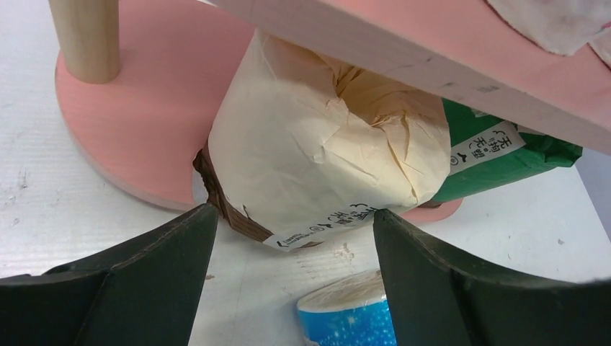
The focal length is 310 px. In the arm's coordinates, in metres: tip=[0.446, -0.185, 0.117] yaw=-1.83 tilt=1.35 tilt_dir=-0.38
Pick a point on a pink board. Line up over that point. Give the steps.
Pink board: at (138, 118)
Where the gripper would land: (293, 212)
Offset right in the picture ~ -0.080 m
Offset up in the picture ~ 0.074 m
Picture right, in the arm's axes = (cos(yaw), sin(yaw)) = (cos(-1.83), sin(-1.83)) = (-0.256, -0.967)
Picture up, in the arm's axes = (-sin(yaw), cos(yaw)) = (0.967, -0.256)
Move = offset right * picture right + offset up * picture up = -0.080 * (-0.256, -0.967) + 0.074 * (0.967, -0.256) = (0.092, 0.058) m
Target = tip + move = (0.446, -0.185) + (0.092, 0.058) = (0.538, -0.127) m
Distance to move = sqrt(0.092**2 + 0.058**2) = 0.109 m
Lined up before moving (within 0.02 m)? 0.109 >= 0.02, so no
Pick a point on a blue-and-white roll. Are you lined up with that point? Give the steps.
Blue-and-white roll: at (344, 313)
Where the gripper would land: (293, 212)
Offset right in the picture ~ 0.047 m
Offset up in the picture ~ -0.043 m
Picture right, in the arm's axes = (cos(yaw), sin(yaw)) = (cos(-1.83), sin(-1.83)) = (-0.256, -0.967)
Picture up, in the arm's axes = (-sin(yaw), cos(yaw)) = (0.967, -0.256)
Move = offset right * picture right + offset up * picture up = 0.047 * (-0.256, -0.967) + (-0.043) * (0.967, -0.256) = (-0.054, -0.034) m
Target = tip + move = (0.446, -0.185) + (-0.054, -0.034) = (0.392, -0.219) m
Distance to move = sqrt((-0.054)**2 + (-0.034)**2) = 0.064 m
Lined up (within 0.02 m)? 0.064 >= 0.02, so no
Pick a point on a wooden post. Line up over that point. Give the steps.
Wooden post: at (86, 18)
Where the gripper would land: (293, 212)
Offset right in the picture ~ -0.109 m
Offset up in the picture ~ 0.088 m
Picture right, in the arm's axes = (cos(yaw), sin(yaw)) = (cos(-1.83), sin(-1.83)) = (-0.256, -0.967)
Picture up, in the arm's axes = (-sin(yaw), cos(yaw)) = (0.967, -0.256)
Move = offset right * picture right + offset up * picture up = -0.109 * (-0.256, -0.967) + 0.088 * (0.967, -0.256) = (0.113, 0.083) m
Target = tip + move = (0.446, -0.185) + (0.113, 0.083) = (0.559, -0.102) m
Distance to move = sqrt(0.113**2 + 0.083**2) = 0.140 m
Lined up before moving (within 0.02 m)? 0.140 >= 0.02, so no
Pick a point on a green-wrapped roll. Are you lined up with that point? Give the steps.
Green-wrapped roll: at (504, 153)
Where the gripper would land: (293, 212)
Offset right in the picture ~ 0.137 m
Offset up in the picture ~ 0.054 m
Picture right, in the arm's axes = (cos(yaw), sin(yaw)) = (cos(-1.83), sin(-1.83)) = (-0.256, -0.967)
Picture up, in the arm's axes = (-sin(yaw), cos(yaw)) = (0.967, -0.256)
Move = offset right * picture right + offset up * picture up = 0.137 * (-0.256, -0.967) + 0.054 * (0.967, -0.256) = (0.017, -0.146) m
Target = tip + move = (0.446, -0.185) + (0.017, -0.146) = (0.463, -0.331) m
Distance to move = sqrt(0.017**2 + (-0.146)**2) = 0.147 m
Lined up (within 0.02 m)? 0.147 >= 0.02, so no
